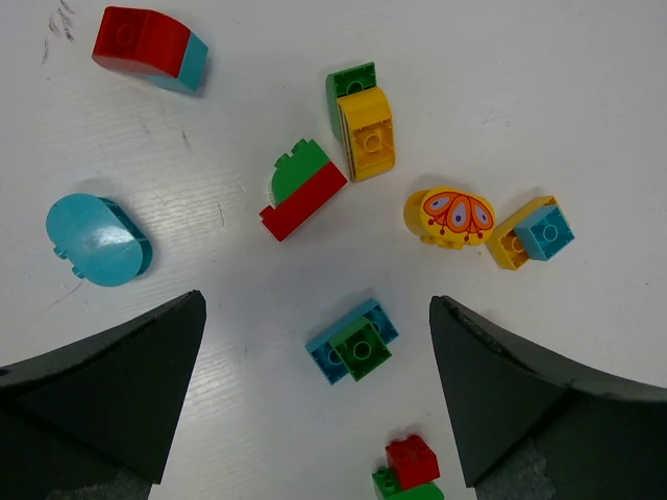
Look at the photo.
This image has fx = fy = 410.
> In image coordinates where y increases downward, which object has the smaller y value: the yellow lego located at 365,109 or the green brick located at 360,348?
the yellow lego
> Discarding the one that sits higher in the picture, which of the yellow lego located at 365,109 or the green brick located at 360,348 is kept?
the green brick
